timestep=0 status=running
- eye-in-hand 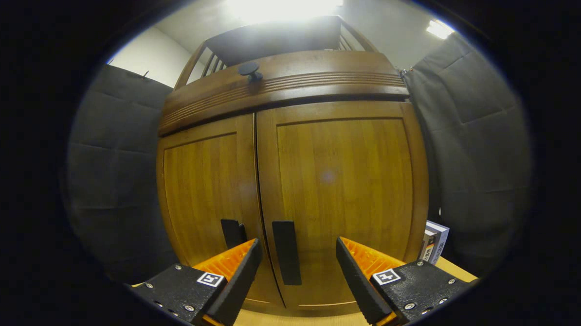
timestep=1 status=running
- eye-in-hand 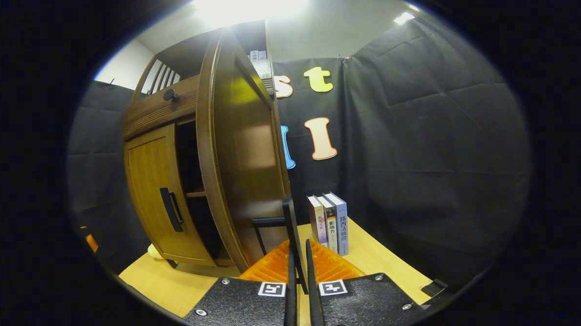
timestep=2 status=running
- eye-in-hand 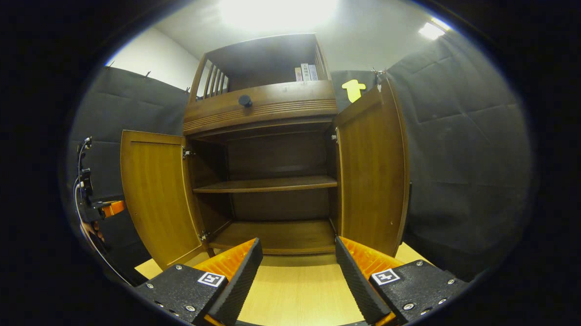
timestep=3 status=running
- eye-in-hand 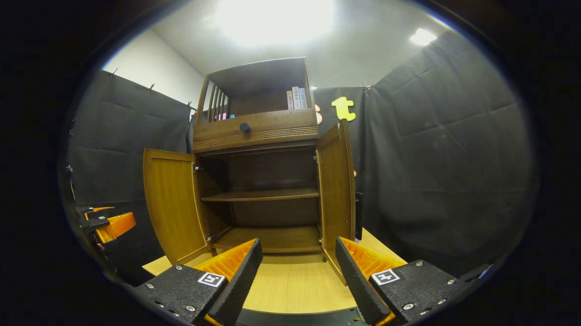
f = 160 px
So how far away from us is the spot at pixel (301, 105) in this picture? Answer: It's 85.6 cm away.
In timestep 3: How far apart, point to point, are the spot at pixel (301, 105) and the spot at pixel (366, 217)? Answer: 113.3 cm
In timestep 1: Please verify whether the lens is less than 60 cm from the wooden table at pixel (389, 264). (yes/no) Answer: yes
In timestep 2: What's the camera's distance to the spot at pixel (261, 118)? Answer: 44.2 cm or so.
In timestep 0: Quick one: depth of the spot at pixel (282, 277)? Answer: It's 19.2 cm away.
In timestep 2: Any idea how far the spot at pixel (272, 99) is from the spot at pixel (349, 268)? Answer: It comes to 48.9 cm.
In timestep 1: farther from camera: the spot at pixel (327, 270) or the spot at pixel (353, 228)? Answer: The spot at pixel (353, 228) sits farther back.
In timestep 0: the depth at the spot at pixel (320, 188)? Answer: I'd say 22.0 cm.
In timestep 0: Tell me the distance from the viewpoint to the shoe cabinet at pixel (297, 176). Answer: I'd estimate 22.7 cm.
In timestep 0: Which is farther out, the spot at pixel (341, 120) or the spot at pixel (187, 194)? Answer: The spot at pixel (187, 194) is further.
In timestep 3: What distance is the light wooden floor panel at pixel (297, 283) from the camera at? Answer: Close to 40.4 cm.
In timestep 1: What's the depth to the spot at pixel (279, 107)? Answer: It's 110.3 cm away.
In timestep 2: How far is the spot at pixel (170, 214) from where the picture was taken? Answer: It's 35.8 cm away.
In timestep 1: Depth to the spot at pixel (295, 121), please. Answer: 110.0 cm or so.
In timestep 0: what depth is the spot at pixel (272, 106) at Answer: Looks like 25.0 cm.
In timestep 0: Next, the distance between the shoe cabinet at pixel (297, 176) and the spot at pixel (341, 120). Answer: I'd say 12.1 cm.
